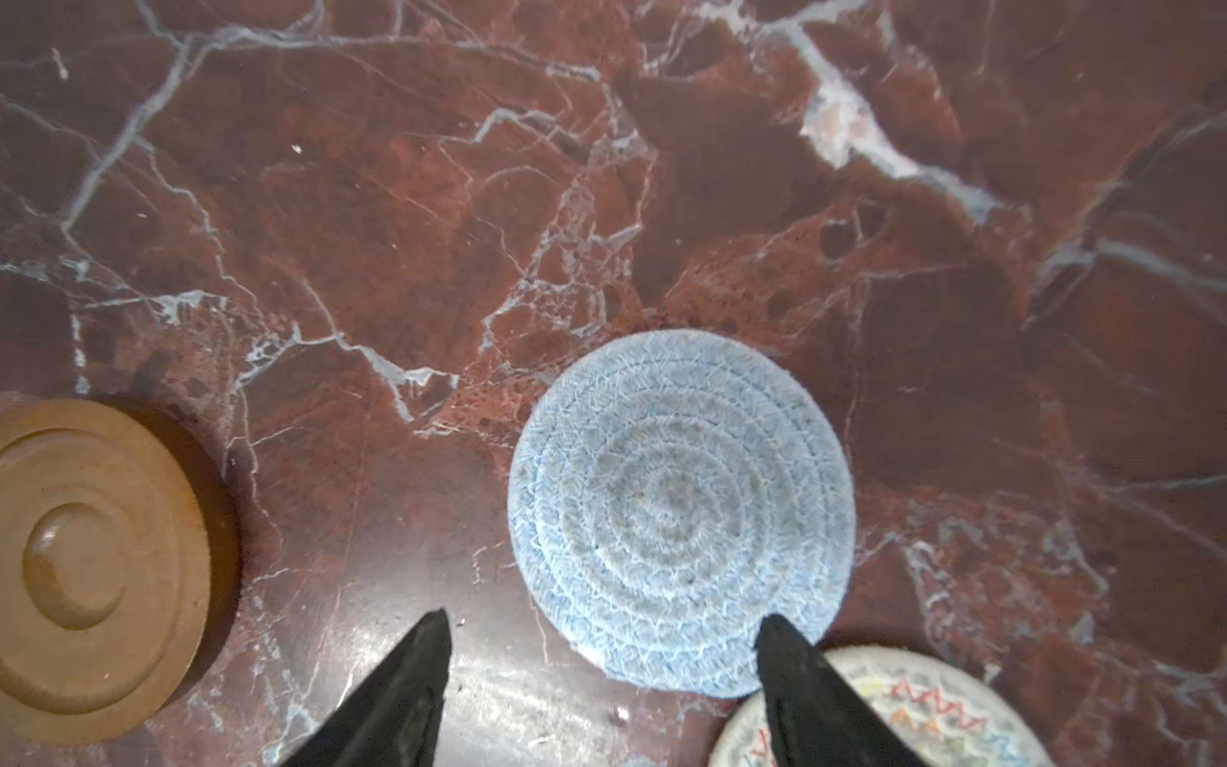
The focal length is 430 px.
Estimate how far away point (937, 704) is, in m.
0.128
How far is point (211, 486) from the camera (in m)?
0.148
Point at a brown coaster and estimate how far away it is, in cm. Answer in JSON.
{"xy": [117, 531], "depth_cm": 14.9}
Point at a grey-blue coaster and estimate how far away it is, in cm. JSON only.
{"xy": [684, 515], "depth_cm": 13.5}
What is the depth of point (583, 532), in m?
0.137
